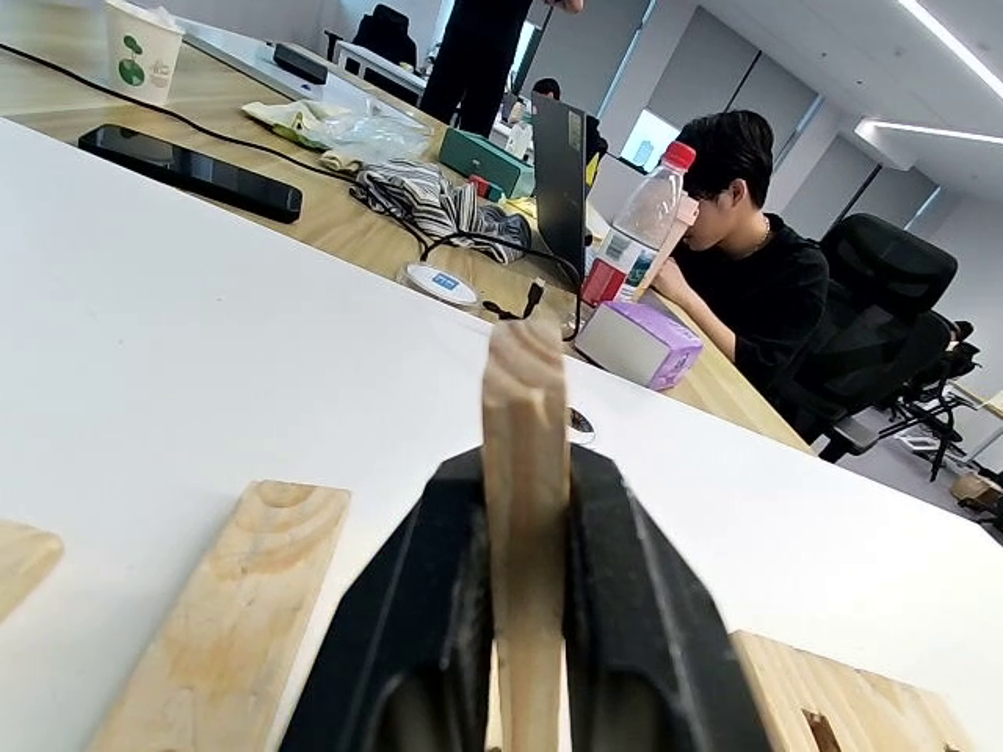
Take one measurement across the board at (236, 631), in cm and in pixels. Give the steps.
Physical size: about 3.8 cm
Edge pixels: (180, 597), (290, 663)
Size in the image = sqrt((290 - 180)^2 + (663 - 597)^2) = 128 px
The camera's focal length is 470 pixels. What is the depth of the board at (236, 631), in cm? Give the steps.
Distance = focal length * physical size / size in the image = 470 * 3.8 / 128 = 14.0 cm
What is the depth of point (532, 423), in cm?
6.2
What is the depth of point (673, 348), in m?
0.485
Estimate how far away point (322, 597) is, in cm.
17.4
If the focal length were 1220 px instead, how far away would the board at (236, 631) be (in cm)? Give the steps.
Distance = focal length * physical size / size in the image = 1220 * 3.8 / 128 = 36.2 cm
